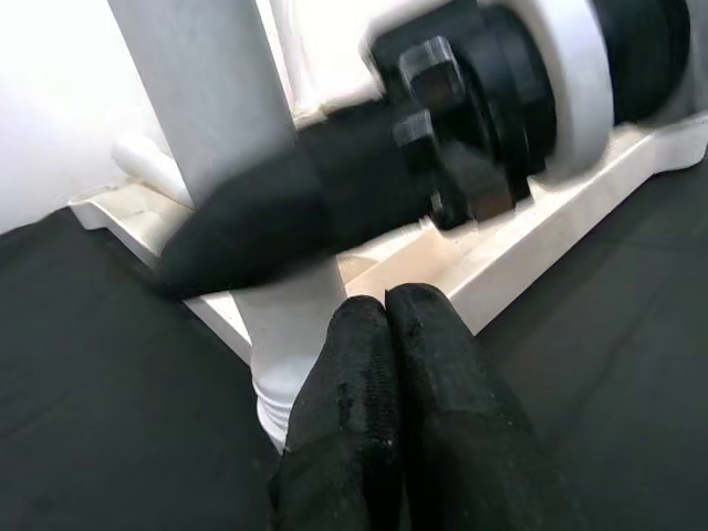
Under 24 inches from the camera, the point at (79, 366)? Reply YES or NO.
YES

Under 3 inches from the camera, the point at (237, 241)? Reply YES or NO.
NO

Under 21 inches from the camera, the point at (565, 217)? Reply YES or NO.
YES

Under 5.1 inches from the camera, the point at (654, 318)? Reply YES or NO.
NO

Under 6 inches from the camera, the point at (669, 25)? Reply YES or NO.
YES

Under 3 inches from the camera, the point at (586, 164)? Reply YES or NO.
NO

